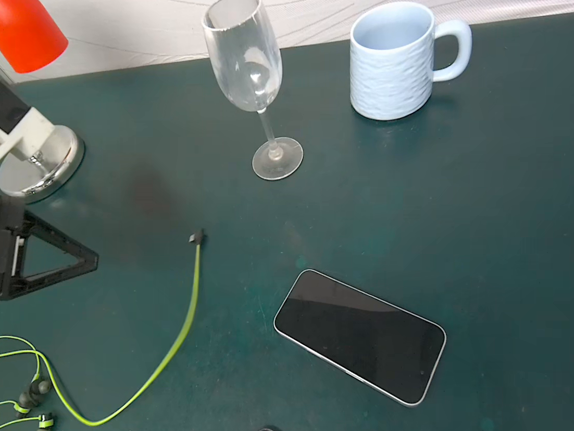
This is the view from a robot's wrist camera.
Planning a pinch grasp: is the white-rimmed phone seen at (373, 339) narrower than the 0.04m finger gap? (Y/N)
N
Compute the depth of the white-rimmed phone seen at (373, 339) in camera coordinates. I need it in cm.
32.2
